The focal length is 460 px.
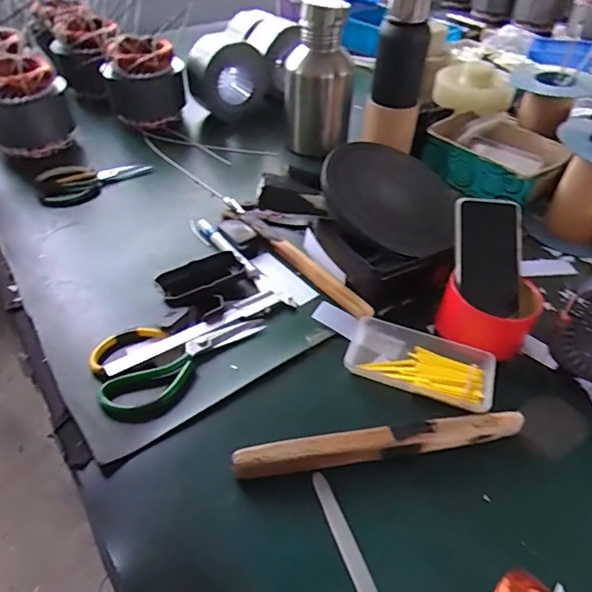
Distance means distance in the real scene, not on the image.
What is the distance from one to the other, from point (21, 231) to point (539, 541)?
30.01 inches

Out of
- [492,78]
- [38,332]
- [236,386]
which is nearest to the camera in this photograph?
[236,386]

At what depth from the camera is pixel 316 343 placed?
544mm

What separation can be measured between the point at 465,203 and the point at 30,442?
4.099ft

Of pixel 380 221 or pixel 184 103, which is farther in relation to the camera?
pixel 184 103

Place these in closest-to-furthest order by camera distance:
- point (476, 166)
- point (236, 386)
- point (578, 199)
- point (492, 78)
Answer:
1. point (236, 386)
2. point (578, 199)
3. point (476, 166)
4. point (492, 78)

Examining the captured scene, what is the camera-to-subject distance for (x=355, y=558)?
38.7 cm

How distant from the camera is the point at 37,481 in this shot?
1183 millimetres

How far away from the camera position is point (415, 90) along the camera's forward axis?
736mm

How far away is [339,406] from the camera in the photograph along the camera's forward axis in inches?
19.54

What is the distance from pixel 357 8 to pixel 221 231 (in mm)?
1076

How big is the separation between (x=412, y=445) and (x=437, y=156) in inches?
21.88

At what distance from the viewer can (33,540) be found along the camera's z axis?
1085mm

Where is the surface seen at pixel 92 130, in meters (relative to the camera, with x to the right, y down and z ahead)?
(-0.413, -0.336, 0.942)

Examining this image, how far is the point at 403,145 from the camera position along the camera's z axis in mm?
779

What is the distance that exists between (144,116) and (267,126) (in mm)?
272

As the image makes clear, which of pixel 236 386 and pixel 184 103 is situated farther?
pixel 184 103

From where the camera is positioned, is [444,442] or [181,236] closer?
[444,442]

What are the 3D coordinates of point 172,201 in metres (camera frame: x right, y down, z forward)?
(-0.206, -0.156, 0.773)

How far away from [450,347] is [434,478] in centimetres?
16.1

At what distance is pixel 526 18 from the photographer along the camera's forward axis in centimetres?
155.8

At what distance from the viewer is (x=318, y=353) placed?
53.3cm

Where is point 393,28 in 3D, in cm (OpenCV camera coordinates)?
(14.1, -38.6, 67.0)
